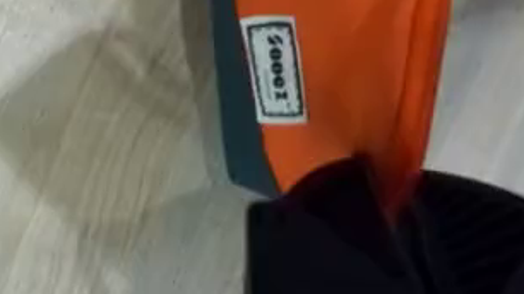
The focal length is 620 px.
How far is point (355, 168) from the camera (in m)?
0.176
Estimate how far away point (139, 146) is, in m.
0.256
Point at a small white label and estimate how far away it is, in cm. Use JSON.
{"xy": [269, 36], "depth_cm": 20.0}
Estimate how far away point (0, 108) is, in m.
0.240
